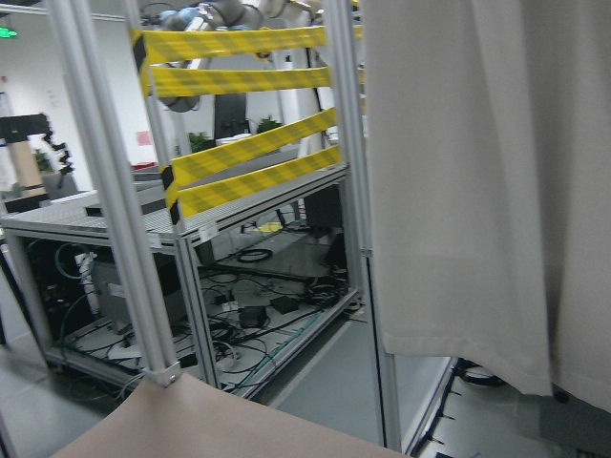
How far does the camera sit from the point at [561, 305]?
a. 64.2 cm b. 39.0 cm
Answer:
a.
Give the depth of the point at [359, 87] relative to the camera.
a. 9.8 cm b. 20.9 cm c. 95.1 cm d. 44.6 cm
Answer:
c.
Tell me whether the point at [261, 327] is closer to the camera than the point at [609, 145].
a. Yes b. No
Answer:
b.
